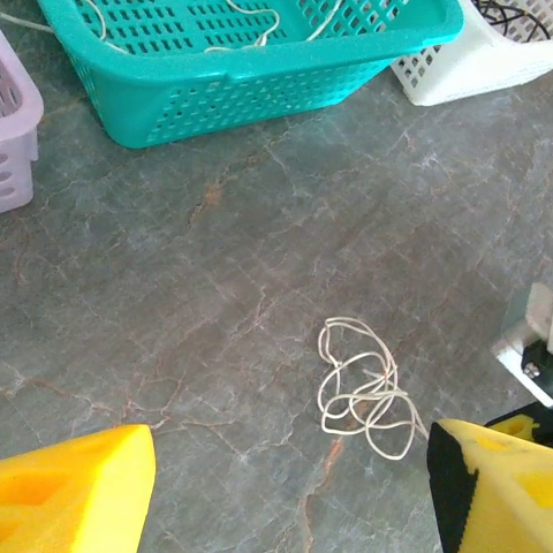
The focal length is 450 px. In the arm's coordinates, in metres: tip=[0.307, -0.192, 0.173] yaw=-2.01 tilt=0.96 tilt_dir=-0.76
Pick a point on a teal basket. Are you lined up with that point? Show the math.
Teal basket: at (151, 106)
Spot straight below the gripper: (160, 471)
Gap right in the image ~ -0.033 m
Gap up in the image ~ 0.170 m
Image right, in the arm's axes = (cos(yaw), sin(yaw)) = (cos(-2.01), sin(-2.01)) = (-0.425, -0.905)
Image up, in the arm's axes = (-sin(yaw), cos(yaw)) = (0.905, -0.425)
Move = gap right * image right + gap up * image up = -0.033 * (-0.425, -0.905) + 0.170 * (0.905, -0.425) = (0.168, -0.042) m
Target = tip + move = (0.307, -0.192) + (0.168, -0.042) = (0.475, -0.234) m
Length of the move = sqrt(0.168**2 + (-0.042)**2) = 0.173 m
Lined up (within 0.02 m)? 0.173 >= 0.02, so no
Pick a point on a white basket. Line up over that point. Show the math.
White basket: at (484, 62)
Spot straight below the gripper: (160, 471)
Gap right in the image ~ 0.191 m
Gap up in the image ~ 0.276 m
Image right, in the arm's axes = (cos(yaw), sin(yaw)) = (cos(-2.01), sin(-2.01)) = (-0.425, -0.905)
Image up, in the arm's axes = (-sin(yaw), cos(yaw)) = (0.905, -0.425)
Move = gap right * image right + gap up * image up = 0.191 * (-0.425, -0.905) + 0.276 * (0.905, -0.425) = (0.169, -0.290) m
Target = tip + move = (0.307, -0.192) + (0.169, -0.290) = (0.476, -0.482) m
Length of the move = sqrt(0.169**2 + (-0.290)**2) = 0.336 m
Lined up already (within 0.02 m)? 0.336 >= 0.02, so no
